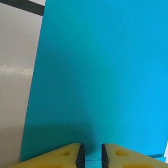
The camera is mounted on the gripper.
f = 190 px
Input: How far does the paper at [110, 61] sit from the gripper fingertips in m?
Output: Around 0.046 m, I'd say.
